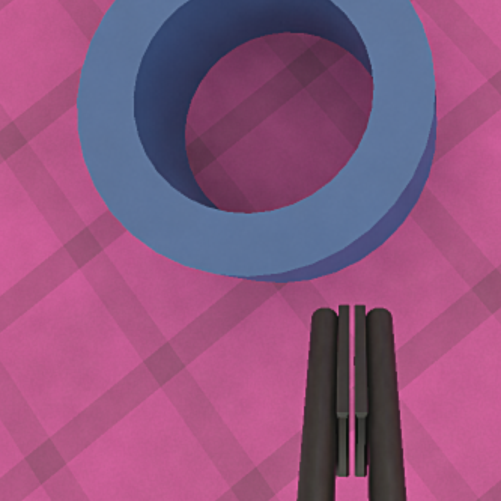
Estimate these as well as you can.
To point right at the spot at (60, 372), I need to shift 106 mm to the left and 108 mm down.
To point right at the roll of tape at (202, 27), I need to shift 52 mm to the left and 7 mm up.
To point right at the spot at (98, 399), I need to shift 91 mm to the left and 114 mm down.
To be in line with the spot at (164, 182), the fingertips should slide 57 mm to the left.
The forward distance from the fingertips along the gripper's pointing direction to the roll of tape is 158 mm.
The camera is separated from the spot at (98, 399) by 265 mm.
